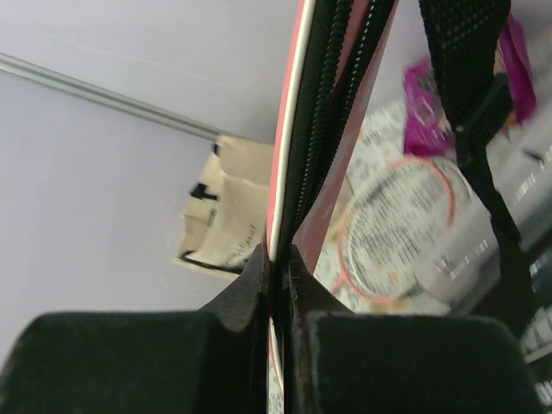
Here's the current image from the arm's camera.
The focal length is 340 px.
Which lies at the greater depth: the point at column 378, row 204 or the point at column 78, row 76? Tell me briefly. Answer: Farther: the point at column 78, row 76
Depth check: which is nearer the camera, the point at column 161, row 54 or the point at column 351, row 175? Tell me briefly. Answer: Should be the point at column 161, row 54.
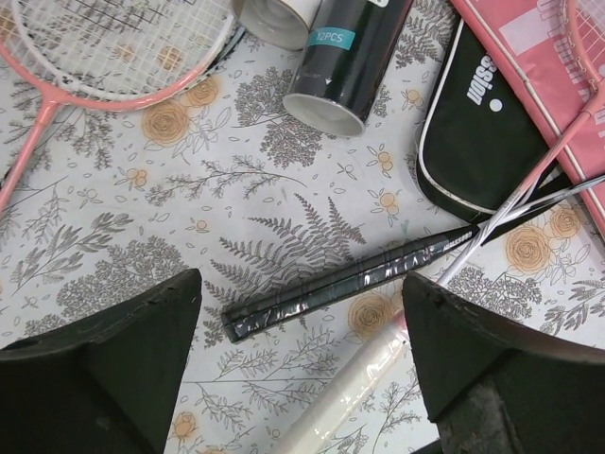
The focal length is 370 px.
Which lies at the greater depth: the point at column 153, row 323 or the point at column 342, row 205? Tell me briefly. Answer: Farther: the point at column 342, row 205
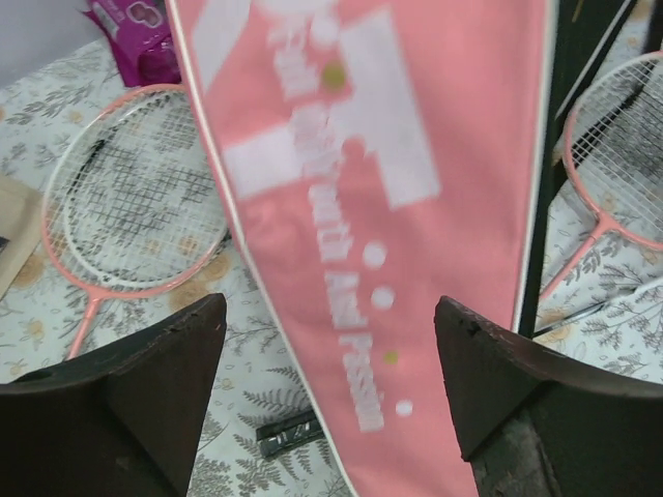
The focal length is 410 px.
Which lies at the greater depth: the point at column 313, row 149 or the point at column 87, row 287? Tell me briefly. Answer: Farther: the point at column 87, row 287
